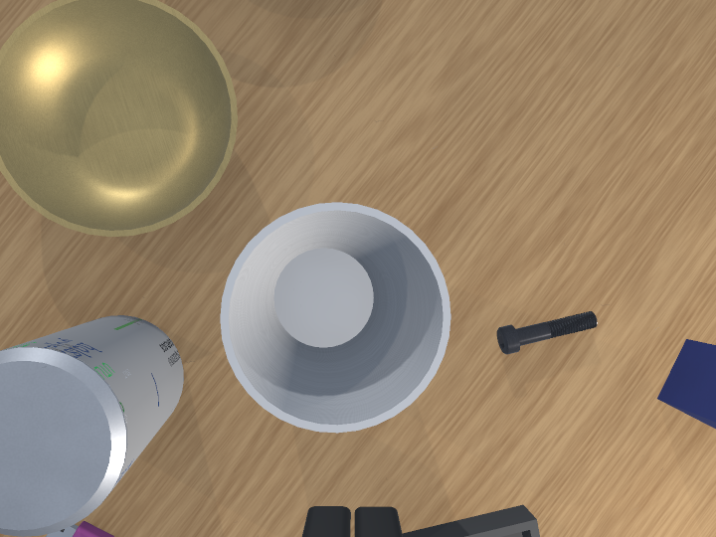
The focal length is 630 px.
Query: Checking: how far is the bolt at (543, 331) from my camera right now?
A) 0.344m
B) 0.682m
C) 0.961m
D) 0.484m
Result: A
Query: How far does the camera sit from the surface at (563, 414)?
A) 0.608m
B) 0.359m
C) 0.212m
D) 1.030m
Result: B
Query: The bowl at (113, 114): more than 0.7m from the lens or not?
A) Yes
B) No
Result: B
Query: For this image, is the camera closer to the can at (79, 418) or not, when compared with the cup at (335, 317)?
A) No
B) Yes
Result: B
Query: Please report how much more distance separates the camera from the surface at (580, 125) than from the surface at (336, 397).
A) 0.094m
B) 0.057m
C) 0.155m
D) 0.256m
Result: A
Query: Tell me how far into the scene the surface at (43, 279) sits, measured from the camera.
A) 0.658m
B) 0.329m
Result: B
